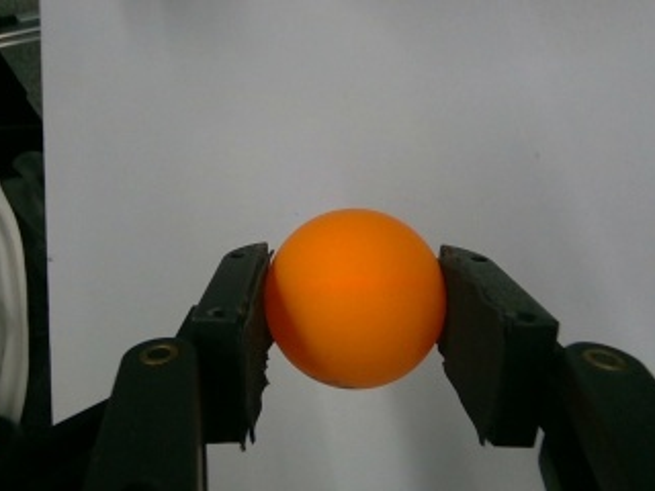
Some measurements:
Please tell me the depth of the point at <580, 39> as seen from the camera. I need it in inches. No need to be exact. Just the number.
10
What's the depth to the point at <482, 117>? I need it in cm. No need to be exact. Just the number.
24
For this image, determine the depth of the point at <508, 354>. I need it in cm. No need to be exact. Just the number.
7
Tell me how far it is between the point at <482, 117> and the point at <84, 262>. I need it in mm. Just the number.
220
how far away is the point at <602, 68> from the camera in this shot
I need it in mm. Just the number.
244
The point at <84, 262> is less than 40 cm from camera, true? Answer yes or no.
Yes
